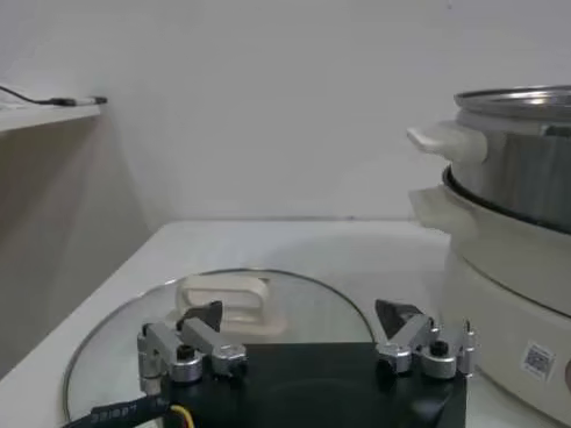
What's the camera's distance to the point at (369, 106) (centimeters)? 59.8
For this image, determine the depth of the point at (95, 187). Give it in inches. 27.3
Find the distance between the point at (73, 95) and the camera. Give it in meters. 0.644
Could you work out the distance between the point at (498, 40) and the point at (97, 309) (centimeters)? 64.4
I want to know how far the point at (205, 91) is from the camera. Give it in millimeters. 617
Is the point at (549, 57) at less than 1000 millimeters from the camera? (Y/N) Y
